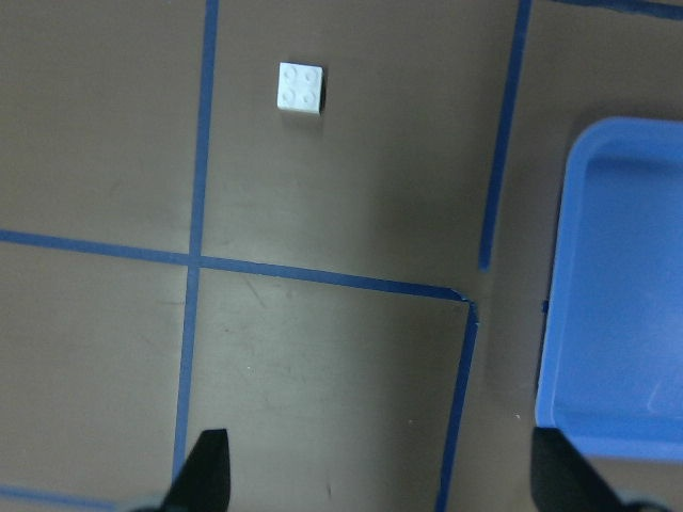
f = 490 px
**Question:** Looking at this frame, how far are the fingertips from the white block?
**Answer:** Approximately 10.3 inches.

